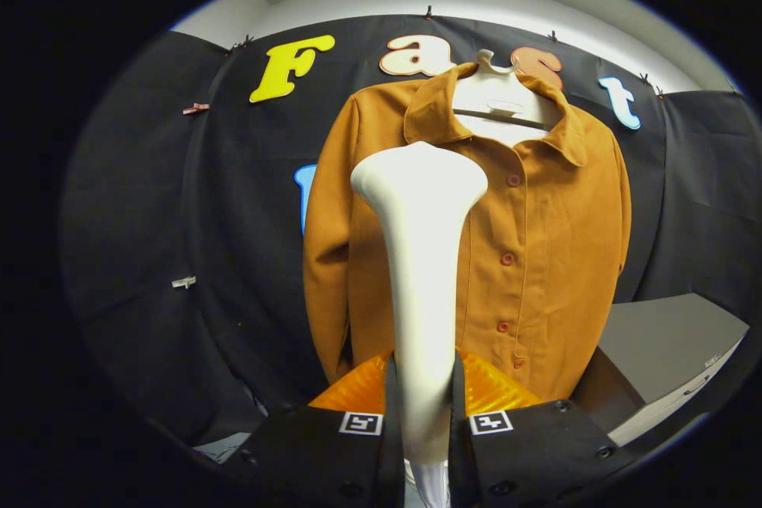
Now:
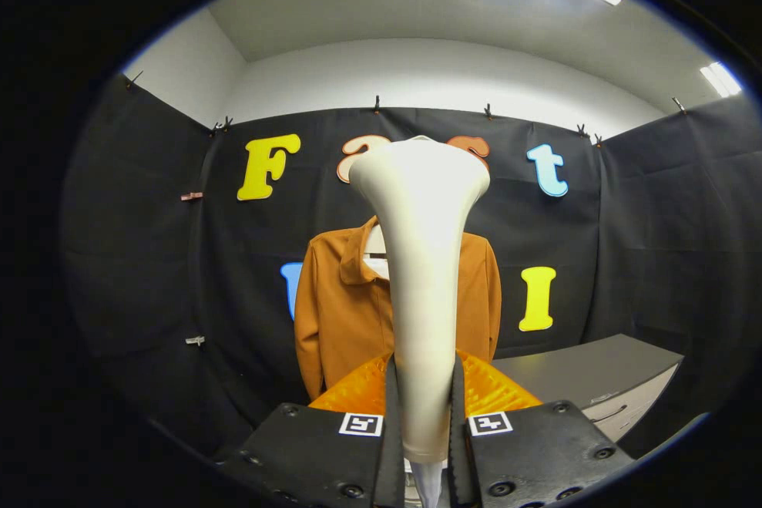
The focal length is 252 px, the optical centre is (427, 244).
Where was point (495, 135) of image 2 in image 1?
[564, 56]
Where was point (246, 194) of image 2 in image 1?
[261, 95]
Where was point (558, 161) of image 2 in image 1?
[629, 97]
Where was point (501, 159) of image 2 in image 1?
[574, 77]
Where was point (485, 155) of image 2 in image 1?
[557, 69]
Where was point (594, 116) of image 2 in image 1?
[652, 69]
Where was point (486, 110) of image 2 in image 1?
[551, 35]
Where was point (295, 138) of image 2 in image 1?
[328, 38]
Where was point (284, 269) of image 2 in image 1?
[300, 174]
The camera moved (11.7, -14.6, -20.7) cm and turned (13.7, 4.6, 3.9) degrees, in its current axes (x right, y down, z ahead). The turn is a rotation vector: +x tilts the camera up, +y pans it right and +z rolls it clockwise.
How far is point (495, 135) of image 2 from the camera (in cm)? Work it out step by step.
In image 1: (564, 56)
Lens distortion: too large to triangulate
Estimated depth ≈ 100.6 cm
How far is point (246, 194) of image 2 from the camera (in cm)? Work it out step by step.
In image 1: (261, 95)
Lens distortion: too large to triangulate
Estimated depth ≈ 81.8 cm
